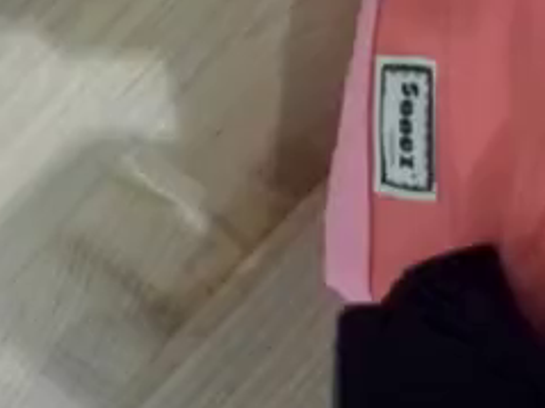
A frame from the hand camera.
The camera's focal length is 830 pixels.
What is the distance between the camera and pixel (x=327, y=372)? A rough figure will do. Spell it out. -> twenty-seven centimetres
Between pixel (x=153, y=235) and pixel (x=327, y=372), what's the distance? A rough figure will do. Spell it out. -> seven centimetres
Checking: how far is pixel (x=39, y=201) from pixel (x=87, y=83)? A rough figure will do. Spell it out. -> four centimetres
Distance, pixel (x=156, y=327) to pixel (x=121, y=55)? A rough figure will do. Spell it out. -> eight centimetres
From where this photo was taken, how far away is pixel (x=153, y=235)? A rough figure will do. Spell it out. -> twenty-five centimetres
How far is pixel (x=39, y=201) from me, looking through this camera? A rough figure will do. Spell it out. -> twenty-four centimetres
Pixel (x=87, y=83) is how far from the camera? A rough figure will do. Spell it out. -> twenty-four centimetres
